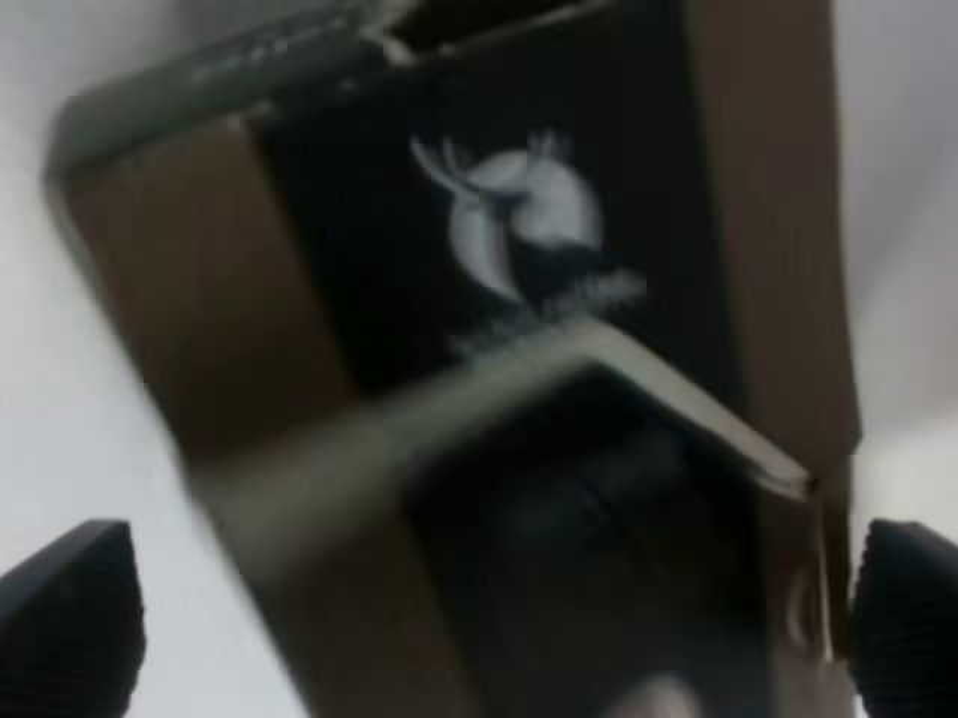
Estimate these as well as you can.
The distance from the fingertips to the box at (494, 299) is 4.2 cm.
